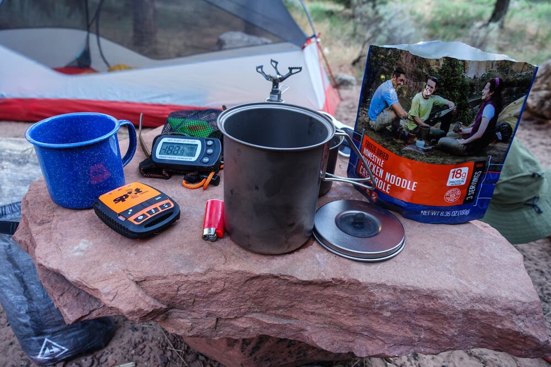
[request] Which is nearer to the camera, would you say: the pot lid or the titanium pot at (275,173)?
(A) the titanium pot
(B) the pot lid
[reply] A
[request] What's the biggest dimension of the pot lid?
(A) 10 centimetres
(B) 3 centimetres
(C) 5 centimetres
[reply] A
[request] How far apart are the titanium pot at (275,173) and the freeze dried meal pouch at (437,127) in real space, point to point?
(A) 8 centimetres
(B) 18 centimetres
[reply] B
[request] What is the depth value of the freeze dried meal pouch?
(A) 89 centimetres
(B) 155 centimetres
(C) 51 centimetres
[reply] C
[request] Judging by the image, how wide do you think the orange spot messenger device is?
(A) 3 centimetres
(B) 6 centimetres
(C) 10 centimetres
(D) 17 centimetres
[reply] B
